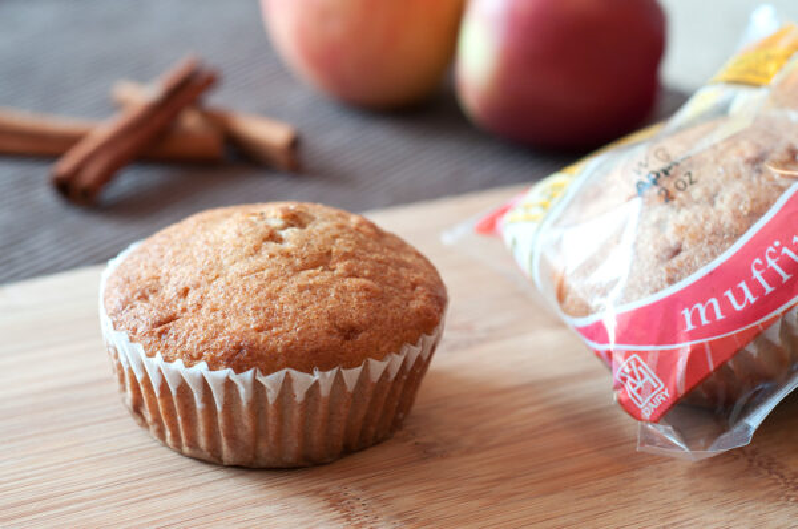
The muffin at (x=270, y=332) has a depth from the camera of 27 centimeters.
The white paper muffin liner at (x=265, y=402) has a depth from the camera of 27 centimeters.
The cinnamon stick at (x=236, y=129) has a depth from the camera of 45 centimeters.
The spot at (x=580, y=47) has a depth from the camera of 42 centimeters.
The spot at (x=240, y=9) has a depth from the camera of 60 centimeters.
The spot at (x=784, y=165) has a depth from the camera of 29 centimeters.
